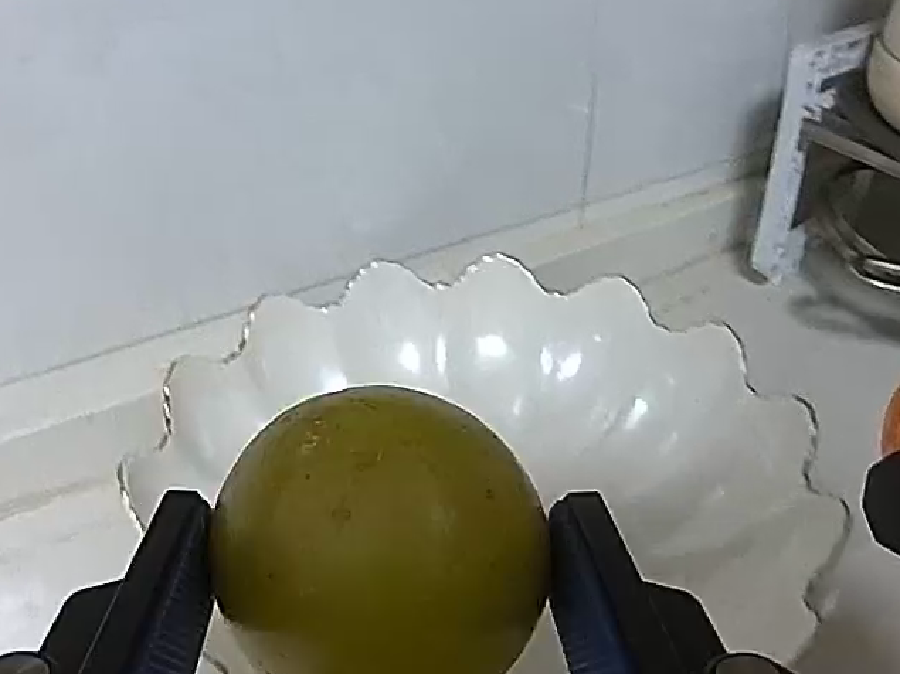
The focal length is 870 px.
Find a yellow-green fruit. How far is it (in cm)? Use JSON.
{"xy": [377, 538], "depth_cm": 9.8}
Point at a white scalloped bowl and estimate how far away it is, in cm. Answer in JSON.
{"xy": [614, 404], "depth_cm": 41.6}
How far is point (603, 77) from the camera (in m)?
0.48
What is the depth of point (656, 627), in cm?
8.2
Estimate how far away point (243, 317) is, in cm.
43.3
